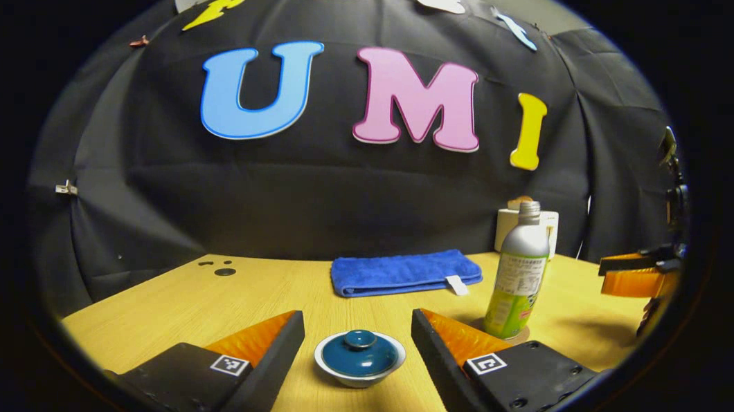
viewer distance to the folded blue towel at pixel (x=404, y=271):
0.464 m.
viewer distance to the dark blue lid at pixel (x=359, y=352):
0.141 m.
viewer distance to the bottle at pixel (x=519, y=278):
0.192 m.
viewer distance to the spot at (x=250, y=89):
0.452 m.
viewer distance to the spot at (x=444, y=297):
0.374 m.
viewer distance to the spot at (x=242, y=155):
0.498 m.
